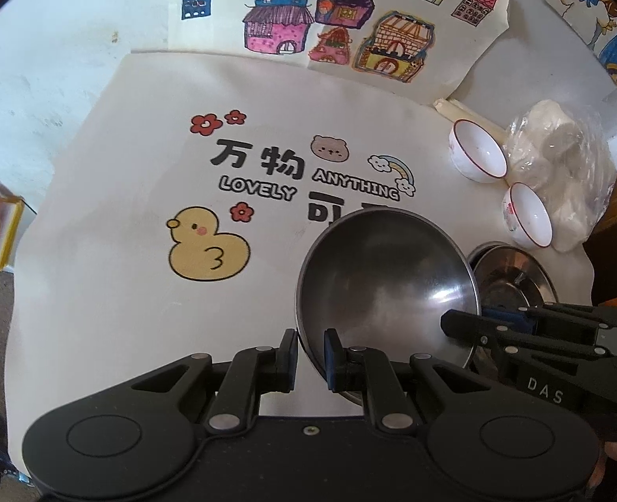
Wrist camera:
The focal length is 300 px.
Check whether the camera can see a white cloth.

Yes.

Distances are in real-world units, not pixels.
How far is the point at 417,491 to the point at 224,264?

20.5 centimetres.

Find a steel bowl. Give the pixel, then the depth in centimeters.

383,282, 18.5 centimetres

